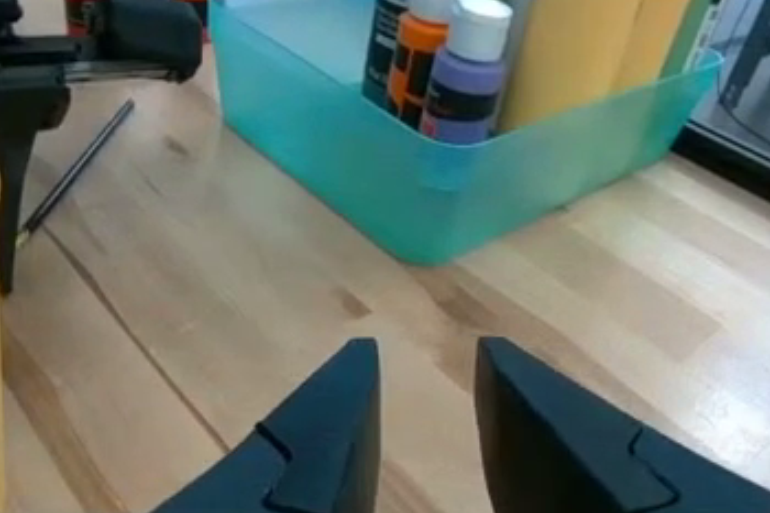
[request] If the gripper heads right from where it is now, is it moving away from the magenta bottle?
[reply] no
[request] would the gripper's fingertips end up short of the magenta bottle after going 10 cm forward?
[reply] yes
